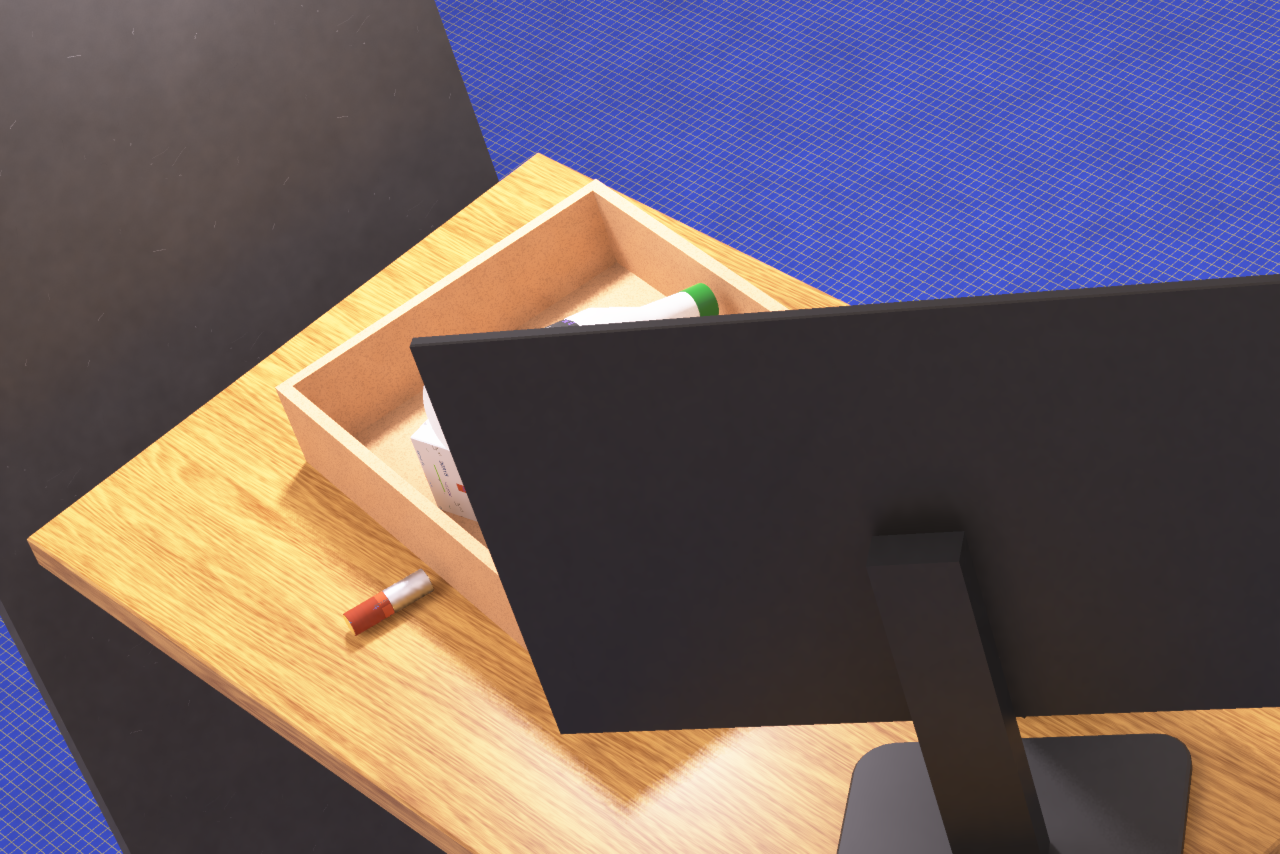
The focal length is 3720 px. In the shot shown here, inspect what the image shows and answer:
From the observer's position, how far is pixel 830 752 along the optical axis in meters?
2.430

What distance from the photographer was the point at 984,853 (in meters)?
2.292

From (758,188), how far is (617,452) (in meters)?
2.166

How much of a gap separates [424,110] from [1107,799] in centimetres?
99.9

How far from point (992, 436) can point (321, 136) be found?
3.416 ft

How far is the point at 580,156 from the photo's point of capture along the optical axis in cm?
443.0

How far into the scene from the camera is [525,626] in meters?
2.269

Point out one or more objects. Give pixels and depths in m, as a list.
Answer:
- battery (388,602): 2.630 m

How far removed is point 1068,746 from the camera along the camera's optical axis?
2366 millimetres

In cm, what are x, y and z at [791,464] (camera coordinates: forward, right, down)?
(213.2, 8.7, 2.2)

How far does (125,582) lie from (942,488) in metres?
0.837

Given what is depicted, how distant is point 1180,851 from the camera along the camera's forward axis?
228.0 centimetres

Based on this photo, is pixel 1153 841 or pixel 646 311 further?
pixel 646 311

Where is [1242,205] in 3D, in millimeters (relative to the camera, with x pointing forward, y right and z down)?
(4046, 656, -241)

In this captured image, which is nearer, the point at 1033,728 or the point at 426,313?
the point at 1033,728

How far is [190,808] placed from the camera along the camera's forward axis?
3.168 metres

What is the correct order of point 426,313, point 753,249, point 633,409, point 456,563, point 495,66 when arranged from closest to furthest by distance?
1. point 633,409
2. point 456,563
3. point 426,313
4. point 753,249
5. point 495,66

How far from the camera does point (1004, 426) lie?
2080 mm
